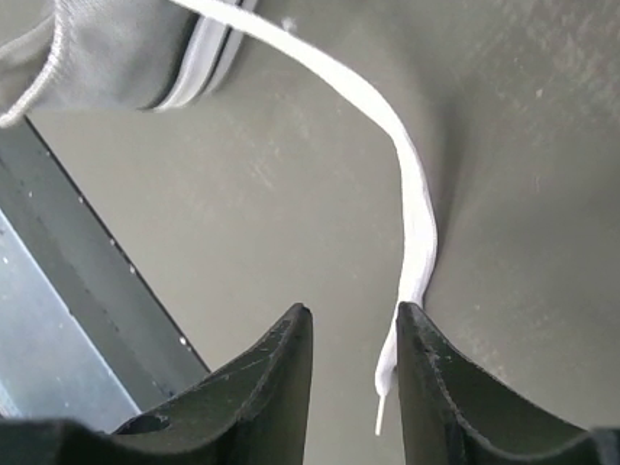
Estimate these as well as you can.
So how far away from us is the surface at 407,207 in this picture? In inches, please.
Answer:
7.1 inches
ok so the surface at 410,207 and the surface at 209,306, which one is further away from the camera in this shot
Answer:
the surface at 209,306
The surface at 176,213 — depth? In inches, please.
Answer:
11.7 inches
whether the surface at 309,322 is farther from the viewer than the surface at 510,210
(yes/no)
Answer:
no
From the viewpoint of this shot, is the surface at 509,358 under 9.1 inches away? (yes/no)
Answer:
yes
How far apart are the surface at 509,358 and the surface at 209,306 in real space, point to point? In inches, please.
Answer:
6.9 inches
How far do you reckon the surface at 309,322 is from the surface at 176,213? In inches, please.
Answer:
7.0 inches
